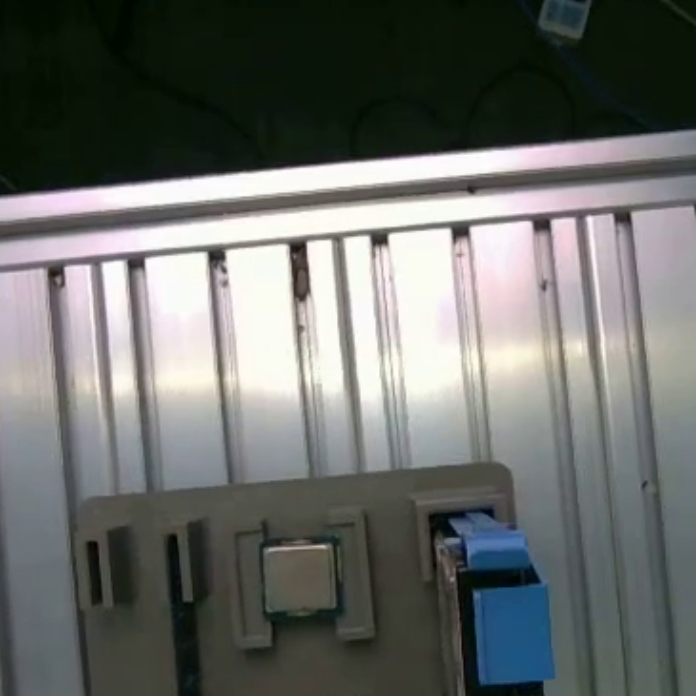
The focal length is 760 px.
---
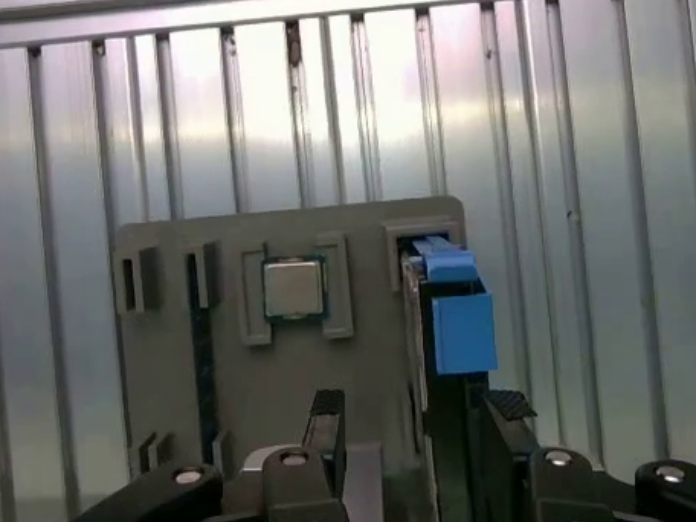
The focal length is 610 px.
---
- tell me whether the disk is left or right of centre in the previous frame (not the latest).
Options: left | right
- right
